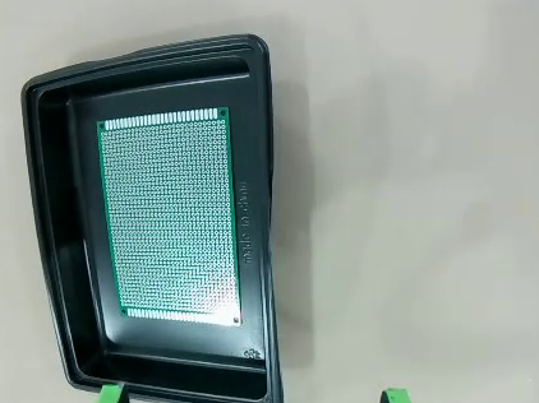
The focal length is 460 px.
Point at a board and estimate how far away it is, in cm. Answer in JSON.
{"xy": [173, 214], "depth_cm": 24.9}
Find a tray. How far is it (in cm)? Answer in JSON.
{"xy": [50, 273], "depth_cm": 24.9}
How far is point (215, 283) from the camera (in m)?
0.255
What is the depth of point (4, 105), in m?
0.261
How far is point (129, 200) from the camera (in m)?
0.254
